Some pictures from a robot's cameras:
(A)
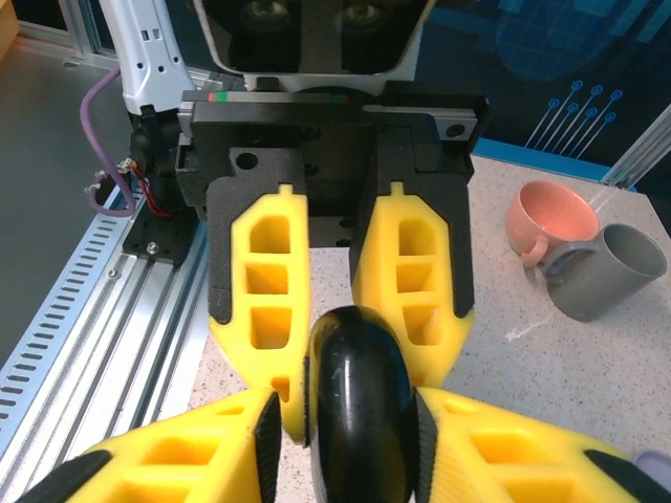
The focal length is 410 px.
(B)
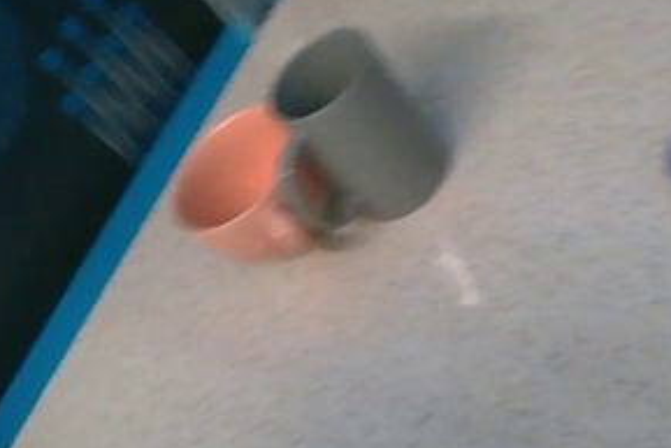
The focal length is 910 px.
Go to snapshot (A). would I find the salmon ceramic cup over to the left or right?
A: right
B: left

A

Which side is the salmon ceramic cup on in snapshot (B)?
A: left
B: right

A

